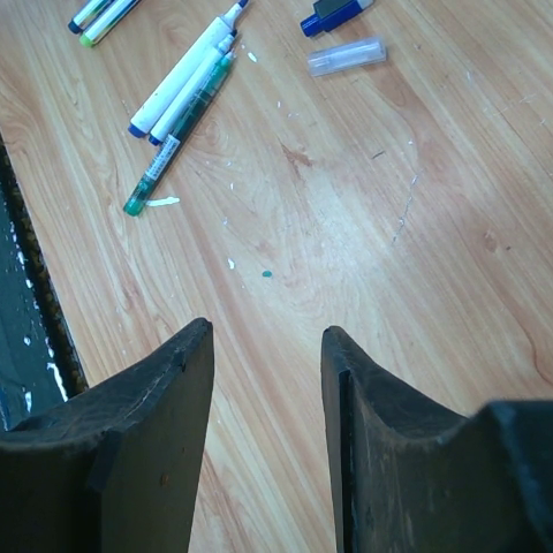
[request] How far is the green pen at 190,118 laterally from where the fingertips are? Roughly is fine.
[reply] 0.05 m left, roughly.
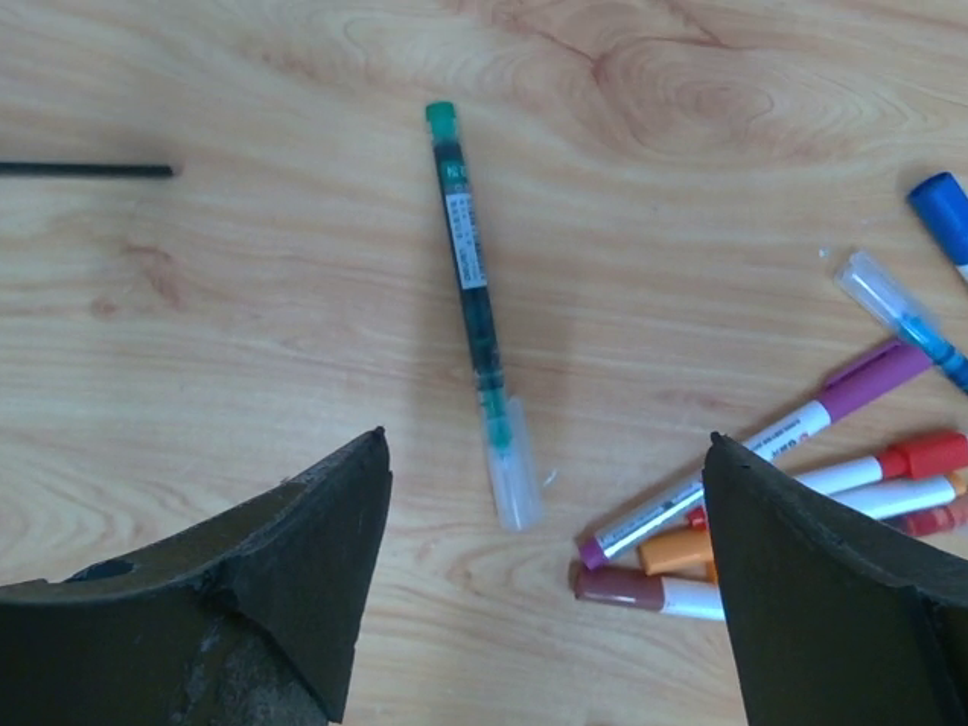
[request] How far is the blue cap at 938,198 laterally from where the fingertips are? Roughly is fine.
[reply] 0.13 m right, roughly.
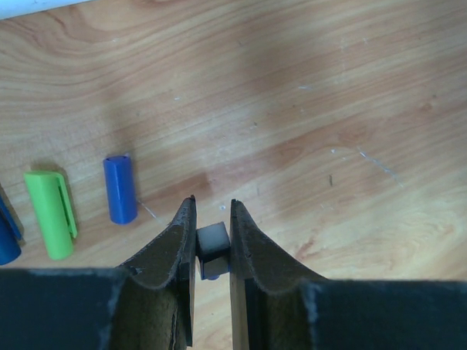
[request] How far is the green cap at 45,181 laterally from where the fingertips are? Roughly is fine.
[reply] 0.07 m left, roughly.
